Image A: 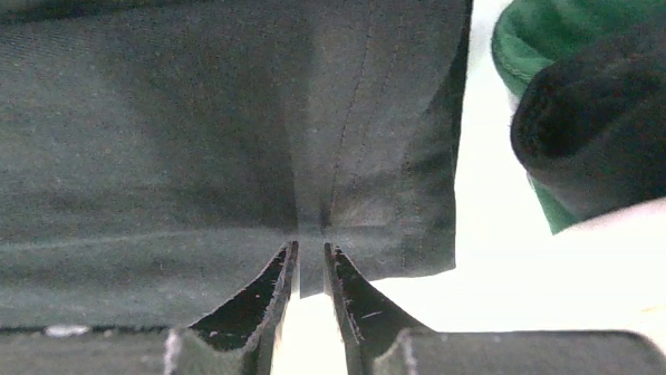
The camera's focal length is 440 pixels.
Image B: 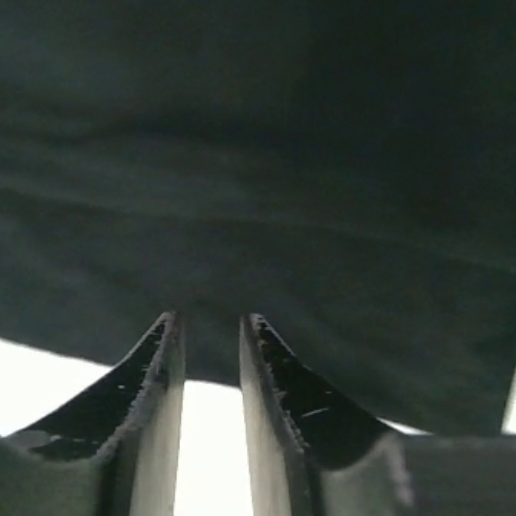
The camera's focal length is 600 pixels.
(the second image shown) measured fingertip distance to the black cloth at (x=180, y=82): 7 centimetres
